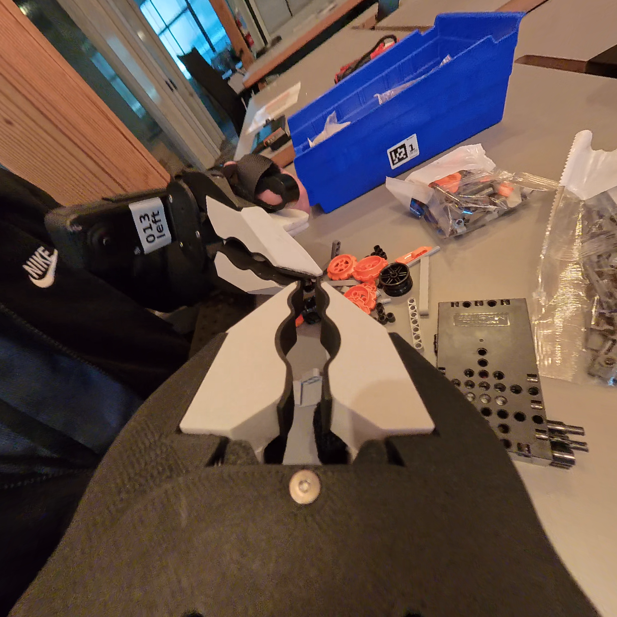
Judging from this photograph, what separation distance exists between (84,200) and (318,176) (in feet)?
1.73

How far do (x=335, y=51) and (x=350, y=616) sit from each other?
1.49 meters

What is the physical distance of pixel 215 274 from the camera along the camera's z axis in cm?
22.1

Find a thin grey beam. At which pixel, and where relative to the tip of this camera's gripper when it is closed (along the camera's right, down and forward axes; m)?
(415,322), offset (0.098, 0.028, 0.088)

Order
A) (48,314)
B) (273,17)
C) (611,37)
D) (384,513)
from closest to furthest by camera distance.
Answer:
(384,513) < (48,314) < (611,37) < (273,17)

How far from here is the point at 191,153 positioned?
3.93 m

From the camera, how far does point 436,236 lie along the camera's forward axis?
0.29 meters

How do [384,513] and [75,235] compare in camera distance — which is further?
[75,235]

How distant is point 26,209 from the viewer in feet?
0.95

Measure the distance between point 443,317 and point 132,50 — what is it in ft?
17.41

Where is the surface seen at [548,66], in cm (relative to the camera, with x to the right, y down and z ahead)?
(35.2, -35.5, 38.0)

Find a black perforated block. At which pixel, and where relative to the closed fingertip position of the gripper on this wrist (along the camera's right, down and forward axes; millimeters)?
(484, 367), offset (117, 54, 21)

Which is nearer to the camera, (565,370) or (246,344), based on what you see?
(246,344)

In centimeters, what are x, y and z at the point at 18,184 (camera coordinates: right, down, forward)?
(-32.6, -13.9, 29.0)

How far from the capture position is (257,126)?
36.58 inches

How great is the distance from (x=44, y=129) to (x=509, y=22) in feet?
2.34

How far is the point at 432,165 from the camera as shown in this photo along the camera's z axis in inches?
12.02

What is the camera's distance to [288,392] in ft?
0.24

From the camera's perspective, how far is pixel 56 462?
22.1 cm

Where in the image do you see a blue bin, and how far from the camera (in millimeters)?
[400, 133], 344 millimeters

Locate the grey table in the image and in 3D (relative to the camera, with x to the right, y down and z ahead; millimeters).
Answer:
(550, 110), at (295, -241, 315)

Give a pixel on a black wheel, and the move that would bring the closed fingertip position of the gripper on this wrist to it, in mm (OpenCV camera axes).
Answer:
(395,279), offset (87, -15, 109)
